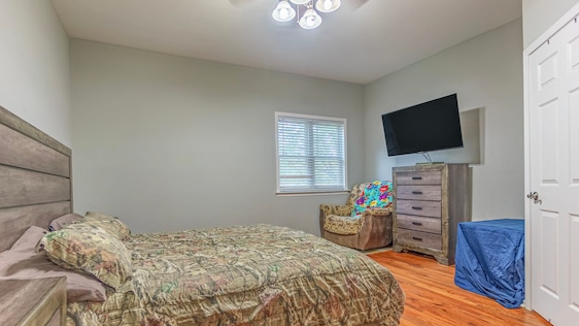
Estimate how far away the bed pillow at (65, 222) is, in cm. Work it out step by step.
Edges: (48, 230), (80, 214)
True size: about 26.0 cm
Size in the image = sqrt((80 - 48)^2 + (230 - 214)^2) = 36 px
Focal length: about 290 px
Depth = focal length * true size / size in the image = 290 * 26.0 / 36 = 209.4 cm
